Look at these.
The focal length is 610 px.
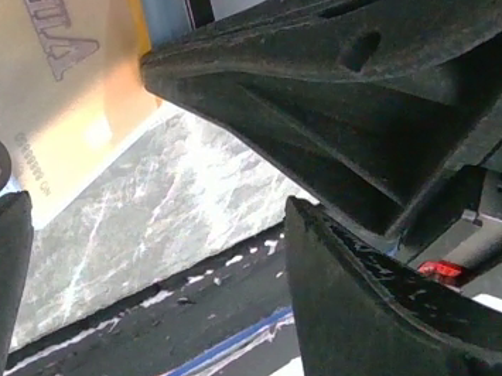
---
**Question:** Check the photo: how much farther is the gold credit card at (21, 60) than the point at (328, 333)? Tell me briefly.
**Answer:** The gold credit card at (21, 60) sits 2.9 centimetres further back.

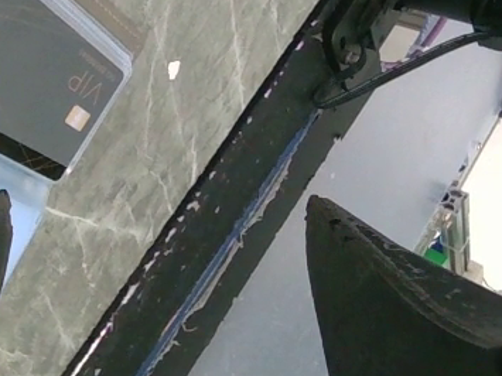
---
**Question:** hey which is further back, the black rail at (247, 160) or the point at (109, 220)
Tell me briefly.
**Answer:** The black rail at (247, 160) sits farther back.

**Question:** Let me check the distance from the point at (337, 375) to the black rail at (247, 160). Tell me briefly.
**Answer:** About 27.2 centimetres.

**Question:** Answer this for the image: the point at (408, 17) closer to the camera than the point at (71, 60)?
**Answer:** No.

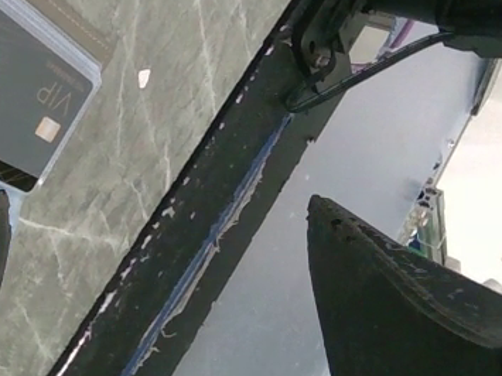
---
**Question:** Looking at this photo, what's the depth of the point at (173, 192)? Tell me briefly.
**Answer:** 36.3 centimetres.

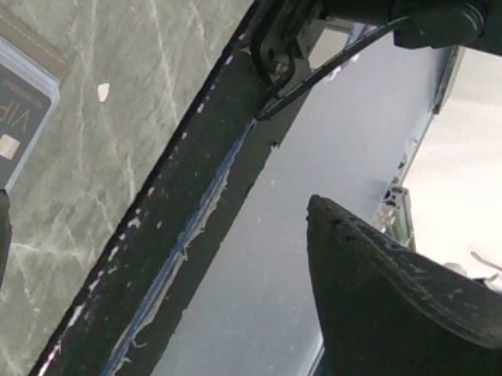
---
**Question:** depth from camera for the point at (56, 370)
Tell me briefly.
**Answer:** Depth: 34.8 centimetres.

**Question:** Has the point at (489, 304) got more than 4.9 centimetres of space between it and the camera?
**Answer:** Yes.

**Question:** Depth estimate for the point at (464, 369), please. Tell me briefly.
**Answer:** About 7.2 centimetres.

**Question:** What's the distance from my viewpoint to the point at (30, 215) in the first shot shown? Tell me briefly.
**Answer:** Somewhere near 14.3 centimetres.

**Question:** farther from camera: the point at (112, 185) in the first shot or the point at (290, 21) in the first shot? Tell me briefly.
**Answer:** My answer is the point at (112, 185) in the first shot.

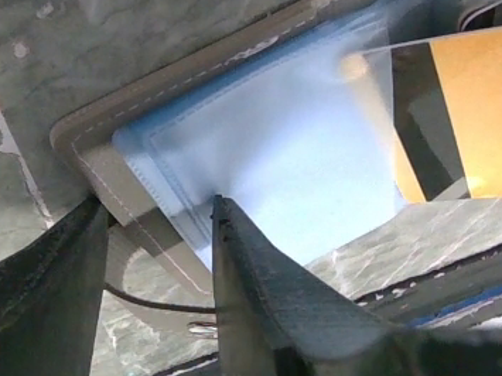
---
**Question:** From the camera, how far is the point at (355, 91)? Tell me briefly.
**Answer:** It's roughly 14.0 centimetres from the lens.

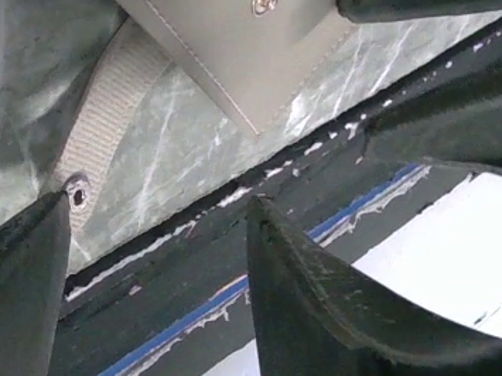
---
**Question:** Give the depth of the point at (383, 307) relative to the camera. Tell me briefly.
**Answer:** Estimated at 8.5 centimetres.

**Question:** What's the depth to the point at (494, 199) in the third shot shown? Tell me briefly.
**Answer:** Approximately 199.6 centimetres.

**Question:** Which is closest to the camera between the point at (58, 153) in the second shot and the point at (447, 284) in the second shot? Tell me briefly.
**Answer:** The nearer one is the point at (447, 284) in the second shot.

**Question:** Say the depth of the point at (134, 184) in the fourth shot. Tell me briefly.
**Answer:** It's about 35.1 centimetres away.

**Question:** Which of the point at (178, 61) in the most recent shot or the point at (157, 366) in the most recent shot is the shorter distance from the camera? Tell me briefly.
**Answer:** That's the point at (178, 61) in the most recent shot.

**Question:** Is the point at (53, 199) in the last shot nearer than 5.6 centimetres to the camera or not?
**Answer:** No.

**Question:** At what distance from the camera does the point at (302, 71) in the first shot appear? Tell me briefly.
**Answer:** Somewhere near 12.5 centimetres.

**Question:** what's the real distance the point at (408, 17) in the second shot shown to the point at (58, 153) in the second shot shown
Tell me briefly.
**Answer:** I get 33.2 centimetres.

